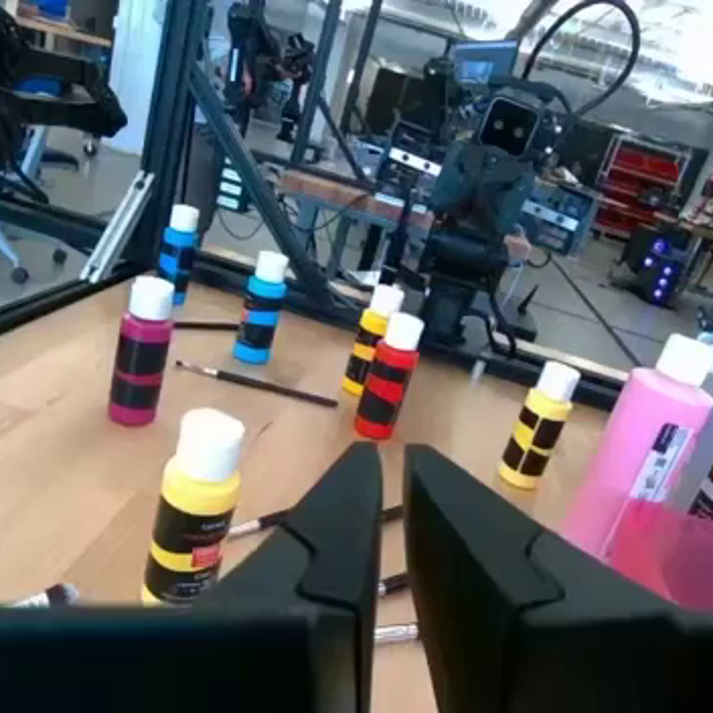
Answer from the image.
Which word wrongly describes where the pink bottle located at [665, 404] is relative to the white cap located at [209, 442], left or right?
left
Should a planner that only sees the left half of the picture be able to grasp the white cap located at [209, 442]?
yes
